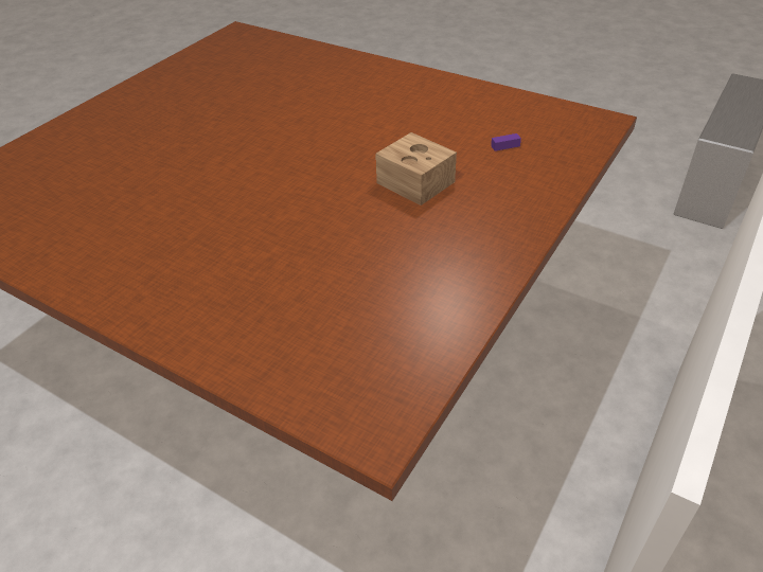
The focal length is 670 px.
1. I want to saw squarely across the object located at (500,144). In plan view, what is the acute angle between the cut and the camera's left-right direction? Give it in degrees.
75
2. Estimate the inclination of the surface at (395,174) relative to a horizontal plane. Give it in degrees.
90
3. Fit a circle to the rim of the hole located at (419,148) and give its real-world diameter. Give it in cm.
3.1
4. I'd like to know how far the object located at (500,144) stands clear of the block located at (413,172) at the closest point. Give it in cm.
12.5
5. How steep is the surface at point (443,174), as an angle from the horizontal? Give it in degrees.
90
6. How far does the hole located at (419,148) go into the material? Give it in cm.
1.2
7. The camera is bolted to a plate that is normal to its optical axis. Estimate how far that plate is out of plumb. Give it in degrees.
43
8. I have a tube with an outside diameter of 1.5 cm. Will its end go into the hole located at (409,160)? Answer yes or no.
Yes
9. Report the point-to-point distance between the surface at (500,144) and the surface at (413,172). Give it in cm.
23.0
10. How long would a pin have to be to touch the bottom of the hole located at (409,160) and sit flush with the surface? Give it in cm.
0.5
